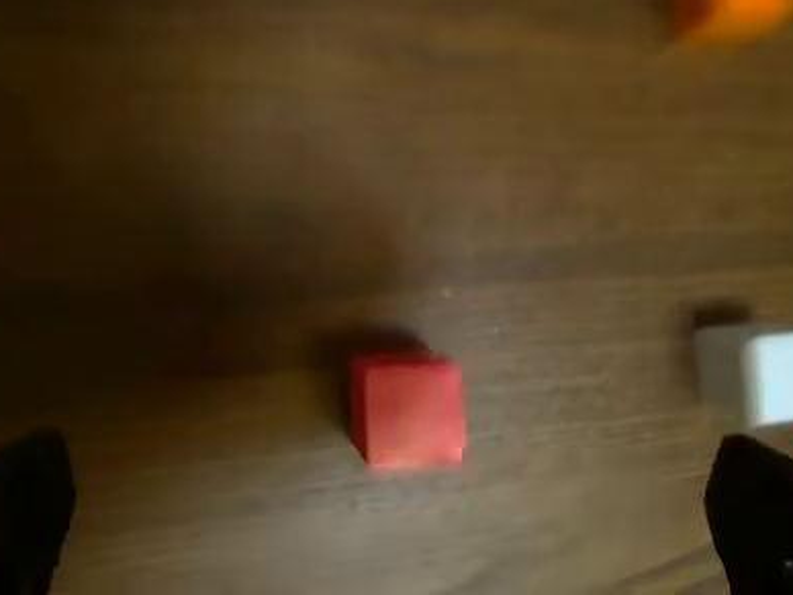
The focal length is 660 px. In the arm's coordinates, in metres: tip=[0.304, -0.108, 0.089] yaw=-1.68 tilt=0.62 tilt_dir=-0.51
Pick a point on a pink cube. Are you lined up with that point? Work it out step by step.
Pink cube: pixel (407, 409)
Going straight down, the gripper lands at: (310, 380)
Offset right in the image: about 0.024 m
Offset up in the image: about -0.004 m
Image right, in the arm's axes = (cos(yaw), sin(yaw)) = (cos(-1.68), sin(-1.68)) = (-0.109, -0.994)
Image up, in the arm's axes = (-sin(yaw), cos(yaw)) = (0.994, -0.109)
Move = offset right * image right + offset up * image up = 0.024 * (-0.109, -0.994) + (-0.004) * (0.994, -0.109) = (-0.007, -0.023) m
New position = tip + move = (0.304, -0.108) + (-0.007, -0.023) = (0.297, -0.131) m
Distance to move = sqrt((-0.007)^2 + (-0.023)^2) = 0.024 m
Lined up (within 0.02 m)? 0.024 >= 0.02, so no
